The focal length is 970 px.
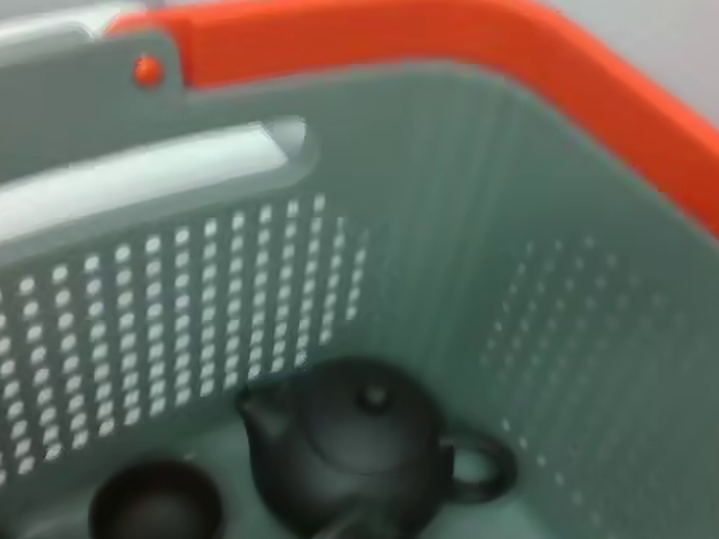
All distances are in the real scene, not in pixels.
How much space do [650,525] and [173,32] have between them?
23.1cm

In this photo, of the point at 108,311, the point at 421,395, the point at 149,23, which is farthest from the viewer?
the point at 421,395

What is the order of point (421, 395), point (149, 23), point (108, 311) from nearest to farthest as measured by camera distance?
point (149, 23) < point (108, 311) < point (421, 395)

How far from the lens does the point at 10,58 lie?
9.63 inches

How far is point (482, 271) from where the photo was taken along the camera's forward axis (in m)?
0.38

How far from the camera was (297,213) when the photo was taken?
33.3 centimetres

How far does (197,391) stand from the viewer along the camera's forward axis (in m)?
0.37

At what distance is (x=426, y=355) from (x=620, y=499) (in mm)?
105

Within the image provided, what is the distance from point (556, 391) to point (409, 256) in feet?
0.25

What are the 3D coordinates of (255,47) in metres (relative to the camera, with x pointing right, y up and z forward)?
(-0.029, 0.063, 0.278)

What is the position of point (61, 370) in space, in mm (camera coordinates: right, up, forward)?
(-97, -33, 323)

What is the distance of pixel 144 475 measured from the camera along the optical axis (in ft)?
1.18

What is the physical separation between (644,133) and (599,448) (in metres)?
0.12

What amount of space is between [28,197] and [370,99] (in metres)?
0.23

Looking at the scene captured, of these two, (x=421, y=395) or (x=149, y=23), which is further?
(x=421, y=395)

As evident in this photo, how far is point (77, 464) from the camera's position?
359 mm

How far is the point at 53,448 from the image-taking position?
1.134ft

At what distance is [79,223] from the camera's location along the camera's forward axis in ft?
0.97

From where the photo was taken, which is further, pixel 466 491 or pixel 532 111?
pixel 466 491

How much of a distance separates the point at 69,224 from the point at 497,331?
0.17 meters

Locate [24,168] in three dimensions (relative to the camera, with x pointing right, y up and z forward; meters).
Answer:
(-0.088, 0.026, 0.263)

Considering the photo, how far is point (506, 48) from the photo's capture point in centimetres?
31.6
